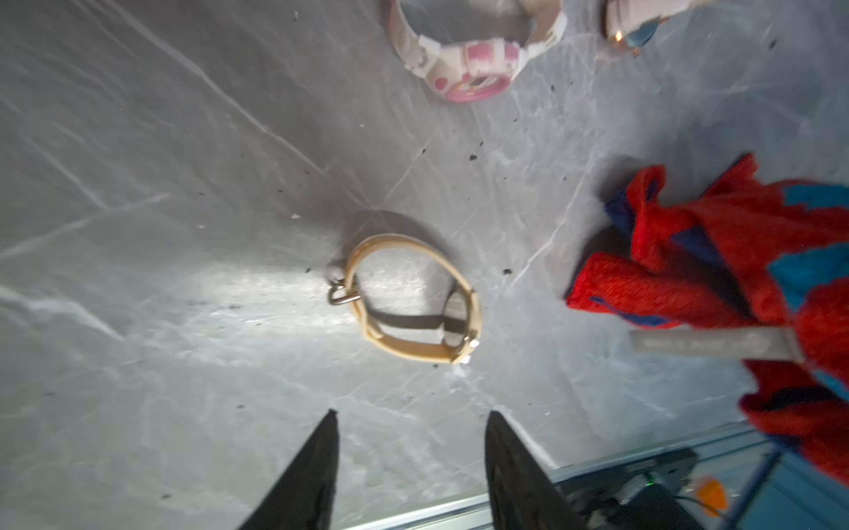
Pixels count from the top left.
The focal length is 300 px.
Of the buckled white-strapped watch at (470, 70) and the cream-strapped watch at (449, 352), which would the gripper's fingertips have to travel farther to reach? the buckled white-strapped watch
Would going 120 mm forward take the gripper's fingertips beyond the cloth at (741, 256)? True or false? true
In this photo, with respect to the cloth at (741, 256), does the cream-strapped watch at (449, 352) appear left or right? left
